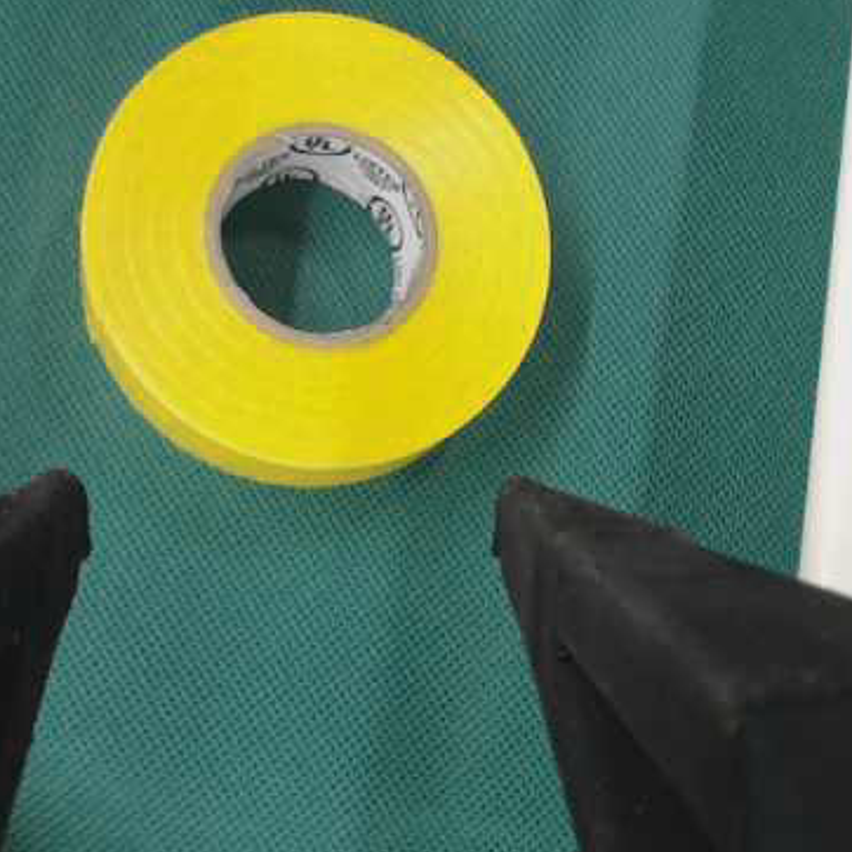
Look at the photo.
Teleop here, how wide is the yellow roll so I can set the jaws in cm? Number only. 7.3
